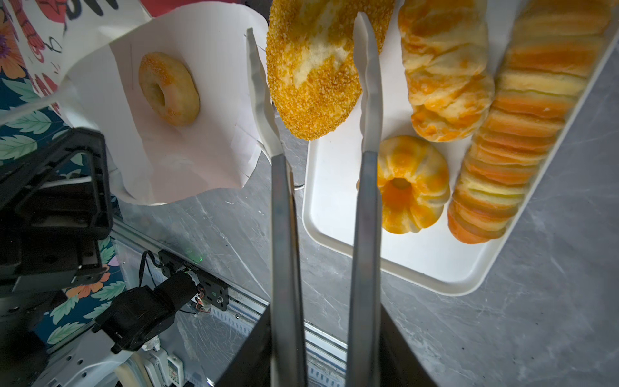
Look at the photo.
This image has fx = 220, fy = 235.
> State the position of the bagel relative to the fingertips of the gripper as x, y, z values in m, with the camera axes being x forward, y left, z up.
[0.195, 0.206, 0.173]
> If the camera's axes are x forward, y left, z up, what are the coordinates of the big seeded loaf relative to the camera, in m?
[0.174, 0.010, 0.090]
